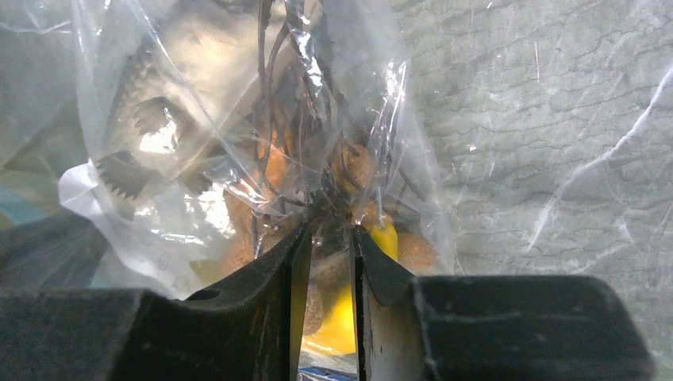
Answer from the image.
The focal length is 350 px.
Need depth of the spot at 204,92 from the camera. I need it in cm.
about 17.1 cm

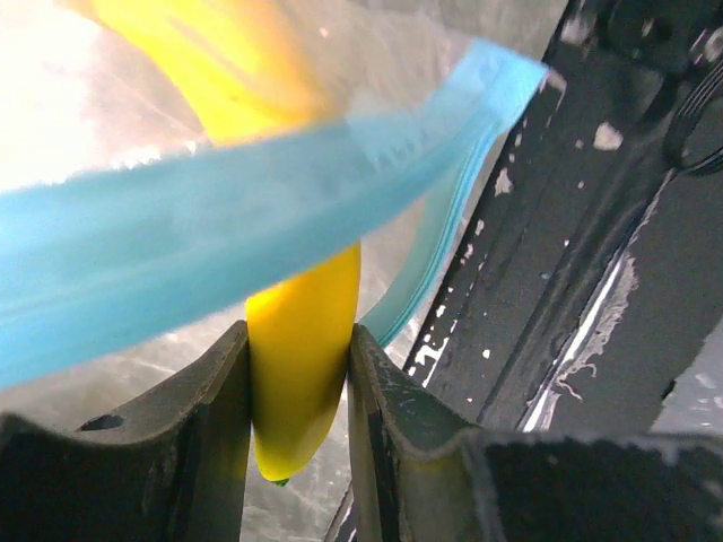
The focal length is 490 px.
Need depth of the spot at 662,85 from the camera. I need it in cm.
about 19.1 cm

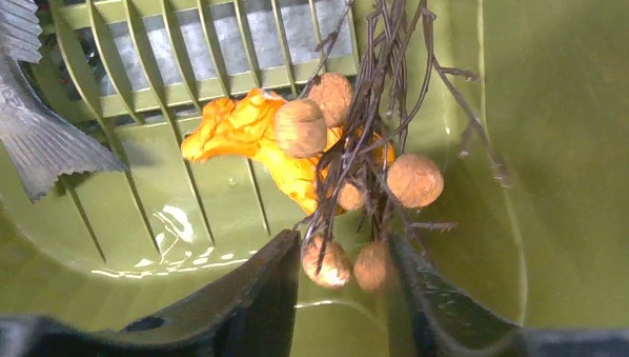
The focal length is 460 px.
Need depth of the spot at 558,65 from the camera. I need it in cm.
about 12.1 cm

